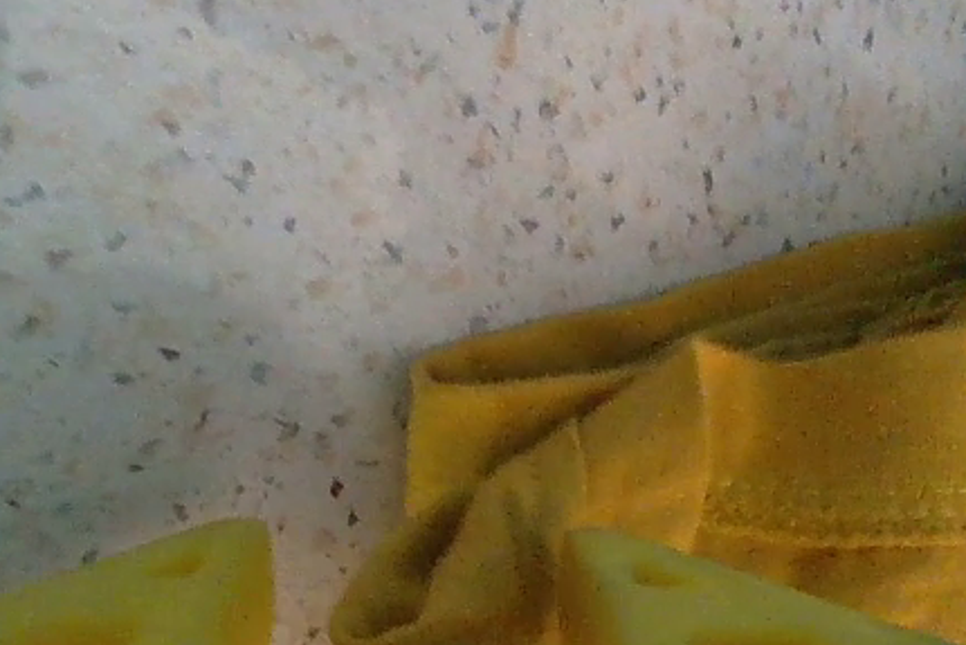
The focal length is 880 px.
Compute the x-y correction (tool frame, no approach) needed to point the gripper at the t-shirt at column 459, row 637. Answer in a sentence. The in-plane displacement between the gripper axis and the t-shirt at column 459, row 637 amounts to 0.2 inches to the right and 0.1 inches down.
